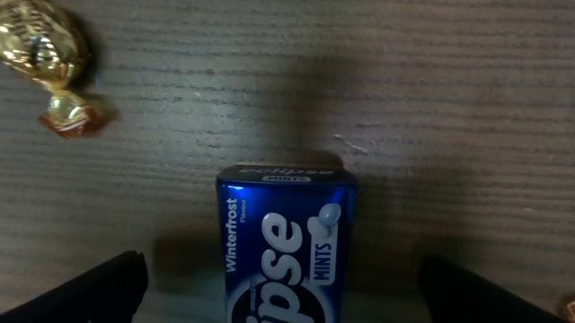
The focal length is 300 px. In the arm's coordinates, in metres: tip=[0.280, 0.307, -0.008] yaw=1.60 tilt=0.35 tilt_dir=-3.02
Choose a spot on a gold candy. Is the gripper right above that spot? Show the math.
Gold candy: pixel (40, 54)
Going straight down, the gripper lands at: (286, 254)
Gap right in the picture: about -0.071 m
Gap up in the picture: about 0.061 m
Picture right, in the arm's axes = (cos(yaw), sin(yaw)) = (cos(1.60), sin(1.60)) = (-0.029, 1.000)
Picture up, in the arm's axes = (-sin(yaw), cos(yaw)) = (-1.000, -0.029)
Move = gap right * picture right + gap up * picture up = -0.071 * (-0.029, 1.000) + 0.061 * (-1.000, -0.029) = (-0.059, -0.073) m
New position = tip + move = (0.280, 0.307) + (-0.059, -0.073) = (0.221, 0.234) m
Length of the move = sqrt((-0.059)^2 + (-0.073)^2) = 0.094 m
Lined up (within 0.02 m)? 0.094 >= 0.02, so no
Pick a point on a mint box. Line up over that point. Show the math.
Mint box: pixel (287, 242)
Going straight down, the gripper lands at: (286, 254)
Gap right in the picture: about 0.000 m
Gap up in the picture: about 0.012 m
Picture right, in the arm's axes = (cos(yaw), sin(yaw)) = (cos(1.60), sin(1.60)) = (-0.029, 1.000)
Picture up, in the arm's axes = (-sin(yaw), cos(yaw)) = (-1.000, -0.029)
Move = gap right * picture right + gap up * picture up = 0.000 * (-0.029, 1.000) + 0.012 * (-1.000, -0.029) = (-0.012, 0.000) m
New position = tip + move = (0.280, 0.307) + (-0.012, 0.000) = (0.268, 0.307) m
Length of the move = sqrt((-0.012)^2 + 0.000^2) = 0.012 m
Lined up before the move (within 0.02 m)? 0.012 < 0.02, so yes
